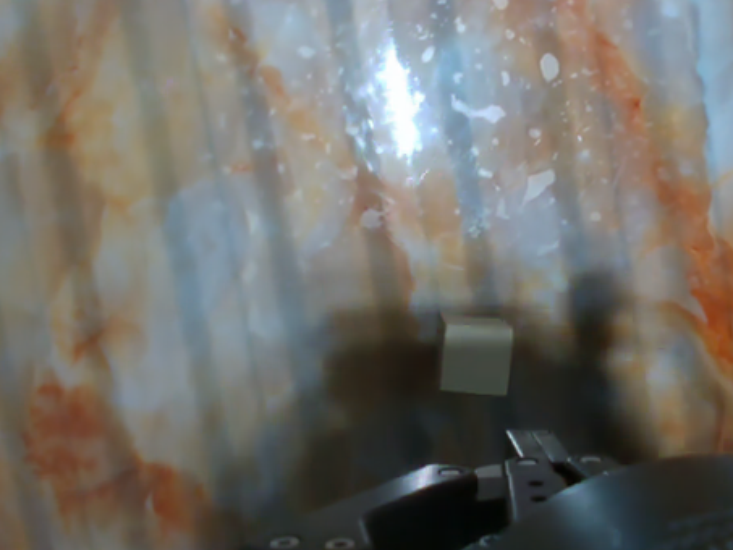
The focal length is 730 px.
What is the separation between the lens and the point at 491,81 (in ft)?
1.084

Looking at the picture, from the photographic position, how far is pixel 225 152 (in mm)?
337

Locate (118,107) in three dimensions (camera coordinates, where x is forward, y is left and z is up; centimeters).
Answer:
(33.6, 11.0, 7.5)

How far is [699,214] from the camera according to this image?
0.335 metres

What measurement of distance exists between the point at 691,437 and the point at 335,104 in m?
0.232

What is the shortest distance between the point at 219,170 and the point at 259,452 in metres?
0.133

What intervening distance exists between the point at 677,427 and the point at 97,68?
31.5 centimetres

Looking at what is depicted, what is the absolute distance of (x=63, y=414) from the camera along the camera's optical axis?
349mm

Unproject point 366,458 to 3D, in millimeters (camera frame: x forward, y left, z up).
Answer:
(348, 0, -87)

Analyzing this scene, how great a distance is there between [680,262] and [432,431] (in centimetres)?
14.1

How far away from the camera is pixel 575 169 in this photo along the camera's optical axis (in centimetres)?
33.4

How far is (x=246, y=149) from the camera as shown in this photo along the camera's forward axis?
0.336 meters

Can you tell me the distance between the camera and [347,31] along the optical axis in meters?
0.330

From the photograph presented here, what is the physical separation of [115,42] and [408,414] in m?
0.214

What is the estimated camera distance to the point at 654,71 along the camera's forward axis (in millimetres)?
328

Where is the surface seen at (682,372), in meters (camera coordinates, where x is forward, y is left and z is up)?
(0.343, -0.151, -0.047)

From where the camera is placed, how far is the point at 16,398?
0.348 meters

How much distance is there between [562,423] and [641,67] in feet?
0.557
